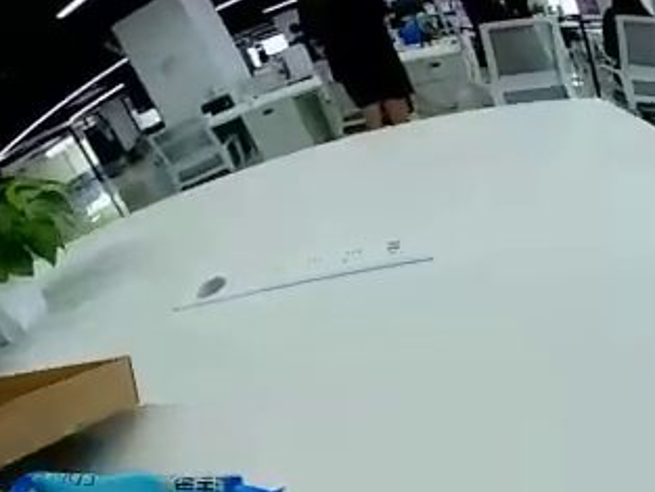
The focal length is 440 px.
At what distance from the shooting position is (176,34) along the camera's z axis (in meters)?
4.930

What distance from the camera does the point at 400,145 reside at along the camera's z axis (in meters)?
0.790

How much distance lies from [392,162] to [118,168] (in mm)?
5537

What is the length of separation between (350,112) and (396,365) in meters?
2.900

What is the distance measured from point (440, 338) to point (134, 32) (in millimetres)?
5915

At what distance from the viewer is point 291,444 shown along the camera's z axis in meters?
0.253

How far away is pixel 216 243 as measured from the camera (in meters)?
0.640

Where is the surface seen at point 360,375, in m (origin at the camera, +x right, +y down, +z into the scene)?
(0.024, 0.087, 0.293)

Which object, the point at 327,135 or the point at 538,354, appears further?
the point at 327,135

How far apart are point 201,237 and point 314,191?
0.195 m

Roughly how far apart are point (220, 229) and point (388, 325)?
1.404ft

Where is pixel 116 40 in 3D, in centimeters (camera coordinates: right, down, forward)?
(-254.1, -297.4, 508.1)

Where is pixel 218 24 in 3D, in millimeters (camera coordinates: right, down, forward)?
(-1222, -3104, 5390)

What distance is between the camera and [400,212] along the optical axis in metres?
0.517

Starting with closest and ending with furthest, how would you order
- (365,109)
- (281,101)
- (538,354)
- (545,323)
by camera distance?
(538,354), (545,323), (365,109), (281,101)

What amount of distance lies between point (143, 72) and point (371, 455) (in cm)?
587.0

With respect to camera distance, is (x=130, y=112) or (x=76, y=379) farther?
(x=130, y=112)

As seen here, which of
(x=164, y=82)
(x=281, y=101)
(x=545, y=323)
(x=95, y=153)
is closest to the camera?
(x=545, y=323)

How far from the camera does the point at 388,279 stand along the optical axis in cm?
39.4

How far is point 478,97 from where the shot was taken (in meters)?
2.495

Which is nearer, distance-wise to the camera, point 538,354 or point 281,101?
point 538,354

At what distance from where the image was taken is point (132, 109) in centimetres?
565.5

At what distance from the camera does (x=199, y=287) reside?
51.7 cm
